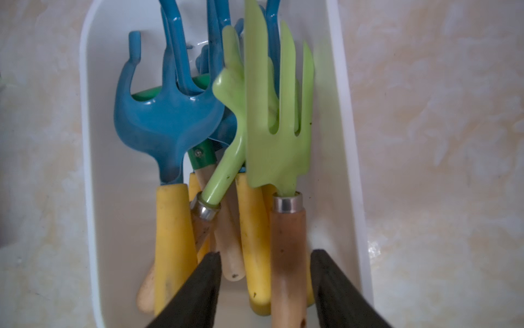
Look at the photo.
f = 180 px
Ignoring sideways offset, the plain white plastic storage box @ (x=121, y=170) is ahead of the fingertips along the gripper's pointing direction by 0.055 meters.
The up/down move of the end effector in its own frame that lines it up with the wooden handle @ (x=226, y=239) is 0.023 meters down.
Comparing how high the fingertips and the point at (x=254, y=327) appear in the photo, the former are higher.
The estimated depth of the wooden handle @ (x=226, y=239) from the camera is 0.138 meters.
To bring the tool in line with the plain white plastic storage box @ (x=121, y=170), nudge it left.
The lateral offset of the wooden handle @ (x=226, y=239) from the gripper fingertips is 0.029 meters left.
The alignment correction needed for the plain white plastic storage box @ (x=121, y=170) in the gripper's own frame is 0.107 meters left and 0.022 meters up.
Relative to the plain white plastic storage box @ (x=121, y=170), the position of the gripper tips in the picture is lower.
